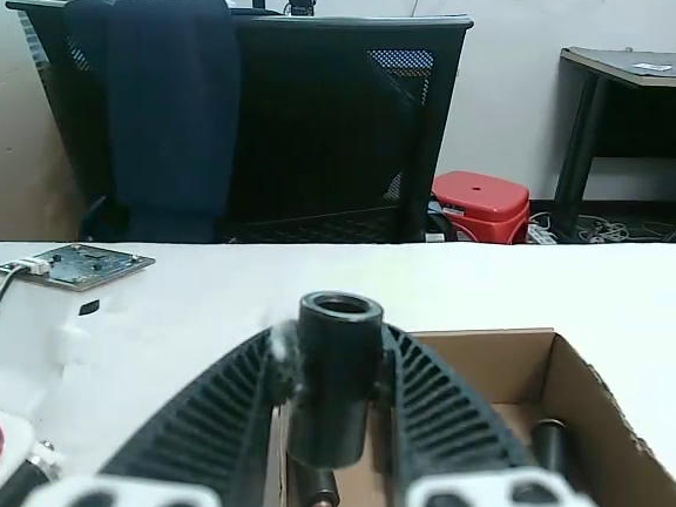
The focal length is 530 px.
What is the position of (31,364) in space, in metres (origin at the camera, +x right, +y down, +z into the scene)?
(-0.198, 0.072, 0.349)

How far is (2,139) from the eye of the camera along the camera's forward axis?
4.941 ft

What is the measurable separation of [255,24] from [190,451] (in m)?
0.516

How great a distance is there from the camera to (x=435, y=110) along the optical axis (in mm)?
696

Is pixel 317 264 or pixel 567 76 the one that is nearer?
pixel 317 264

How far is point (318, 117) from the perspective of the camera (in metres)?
0.653

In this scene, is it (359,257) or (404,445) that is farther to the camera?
(359,257)

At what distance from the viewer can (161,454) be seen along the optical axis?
8.8 centimetres

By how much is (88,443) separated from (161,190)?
0.324 metres

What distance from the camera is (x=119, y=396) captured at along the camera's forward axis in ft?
1.068

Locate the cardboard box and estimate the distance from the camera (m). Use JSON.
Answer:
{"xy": [561, 362], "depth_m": 0.297}

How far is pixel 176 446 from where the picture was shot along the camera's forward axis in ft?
0.297

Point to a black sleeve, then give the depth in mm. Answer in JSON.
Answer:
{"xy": [336, 379], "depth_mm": 124}

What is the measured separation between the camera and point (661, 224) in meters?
3.095

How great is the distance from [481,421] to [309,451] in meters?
0.053

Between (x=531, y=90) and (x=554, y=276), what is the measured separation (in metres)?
2.608

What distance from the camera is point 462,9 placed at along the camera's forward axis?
8.488 ft

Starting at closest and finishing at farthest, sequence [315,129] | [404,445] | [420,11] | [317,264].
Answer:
[404,445] → [317,264] → [315,129] → [420,11]

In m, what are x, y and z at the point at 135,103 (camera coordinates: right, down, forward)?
(-0.201, -0.149, 0.533)
